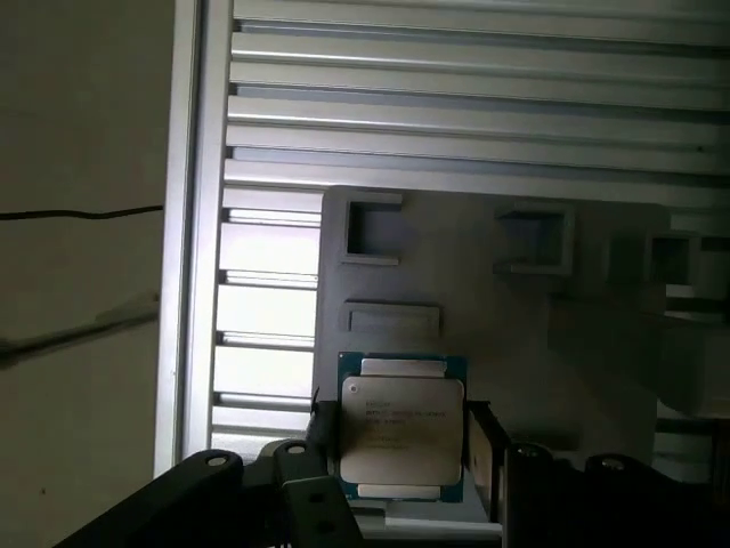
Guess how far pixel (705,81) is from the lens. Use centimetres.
The distance from the camera to pixel (705,81) is 27.8 centimetres.
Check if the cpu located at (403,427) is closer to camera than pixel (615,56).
Yes.
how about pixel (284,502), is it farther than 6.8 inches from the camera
No.
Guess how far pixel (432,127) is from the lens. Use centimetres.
The distance from the camera to pixel (432,127) is 28.3 centimetres.
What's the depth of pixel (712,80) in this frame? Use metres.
Measured from the camera, pixel (712,80) is 0.278 metres away.
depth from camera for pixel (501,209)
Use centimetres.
Relative to the camera, pixel (501,209) sits at a depth of 26.9 centimetres.
